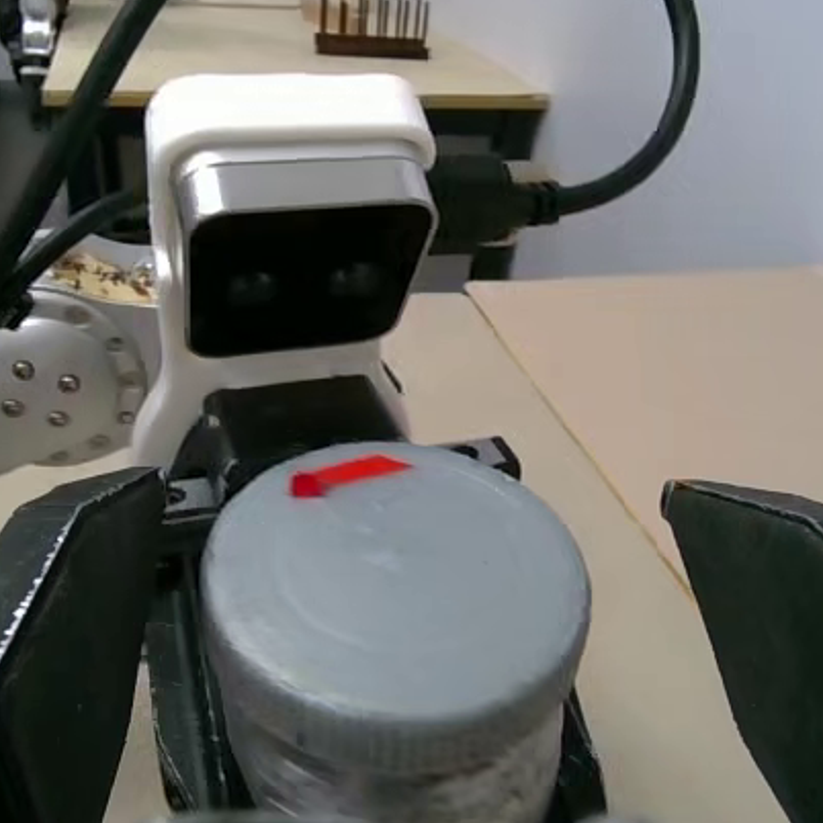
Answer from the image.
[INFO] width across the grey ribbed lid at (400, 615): 0.043 m
